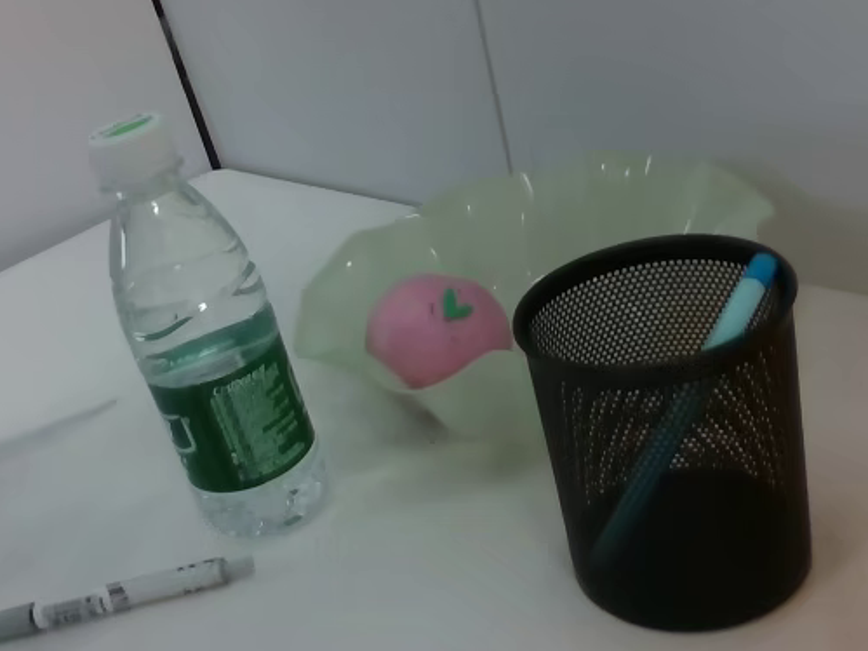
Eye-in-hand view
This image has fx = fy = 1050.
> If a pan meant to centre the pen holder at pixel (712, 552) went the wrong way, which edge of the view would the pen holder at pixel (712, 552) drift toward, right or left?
right
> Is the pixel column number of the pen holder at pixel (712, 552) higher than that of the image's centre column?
yes
